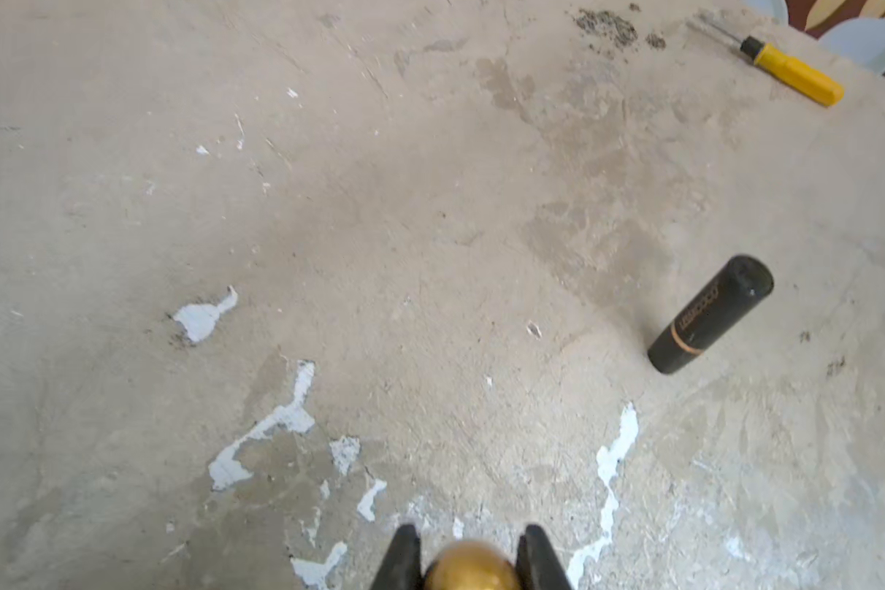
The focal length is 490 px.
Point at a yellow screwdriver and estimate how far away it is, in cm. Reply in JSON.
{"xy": [788, 69], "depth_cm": 41.5}
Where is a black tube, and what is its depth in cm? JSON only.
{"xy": [744, 282], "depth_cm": 20.1}
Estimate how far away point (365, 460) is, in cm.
22.1
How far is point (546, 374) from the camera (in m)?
0.254
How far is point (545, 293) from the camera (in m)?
0.281
